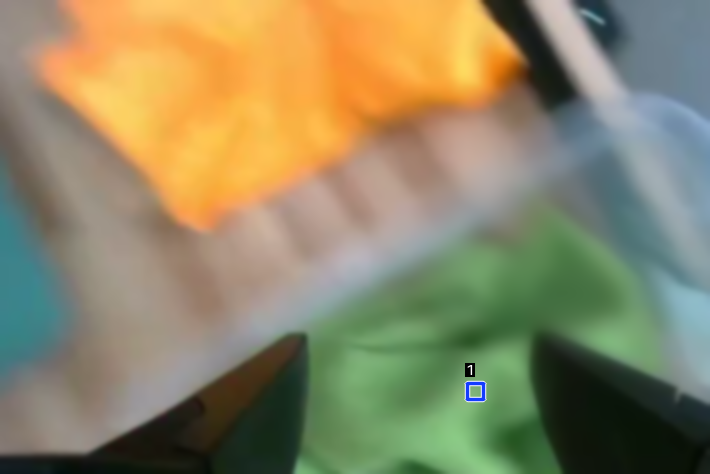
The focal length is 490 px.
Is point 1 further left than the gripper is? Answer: No.
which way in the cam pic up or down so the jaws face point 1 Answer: Down.
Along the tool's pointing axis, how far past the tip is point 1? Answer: Roughly 108 mm.
